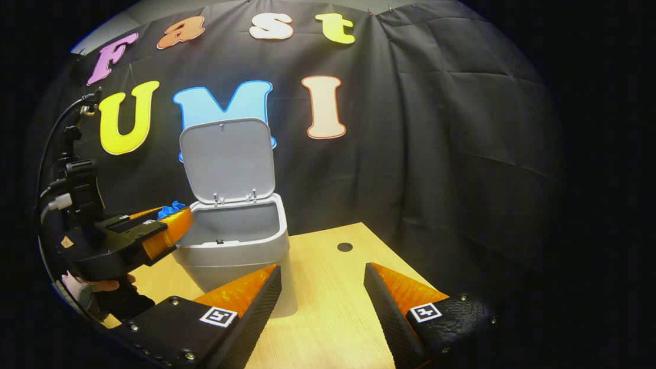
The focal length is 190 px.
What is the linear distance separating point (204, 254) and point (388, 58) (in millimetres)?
1115

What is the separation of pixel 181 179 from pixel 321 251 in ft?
1.978

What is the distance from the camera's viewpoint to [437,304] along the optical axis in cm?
6.5

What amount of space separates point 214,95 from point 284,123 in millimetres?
301

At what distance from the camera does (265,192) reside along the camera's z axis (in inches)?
16.65

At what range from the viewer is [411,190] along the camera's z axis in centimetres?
84.4

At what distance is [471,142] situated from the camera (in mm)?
583

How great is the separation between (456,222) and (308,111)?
0.832 metres

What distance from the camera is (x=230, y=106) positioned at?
1.793ft

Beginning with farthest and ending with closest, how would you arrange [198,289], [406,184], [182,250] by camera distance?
[406,184] → [198,289] → [182,250]

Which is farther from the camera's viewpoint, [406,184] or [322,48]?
[406,184]

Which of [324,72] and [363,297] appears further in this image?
[324,72]

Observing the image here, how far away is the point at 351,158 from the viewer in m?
0.791

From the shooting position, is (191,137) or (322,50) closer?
(191,137)

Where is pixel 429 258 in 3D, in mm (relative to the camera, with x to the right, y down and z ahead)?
(528, 430, 797)

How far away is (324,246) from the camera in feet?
2.234

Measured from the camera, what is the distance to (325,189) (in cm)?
77.5

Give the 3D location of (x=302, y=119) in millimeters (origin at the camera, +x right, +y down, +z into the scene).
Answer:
(-96, -281, 671)

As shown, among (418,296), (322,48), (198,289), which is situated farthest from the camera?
(322,48)

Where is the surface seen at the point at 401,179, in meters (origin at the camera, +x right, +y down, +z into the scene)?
(0.382, -0.030, 0.917)

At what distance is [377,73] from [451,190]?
0.699 m

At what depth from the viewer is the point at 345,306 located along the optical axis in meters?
0.385

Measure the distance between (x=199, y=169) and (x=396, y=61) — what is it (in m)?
1.008
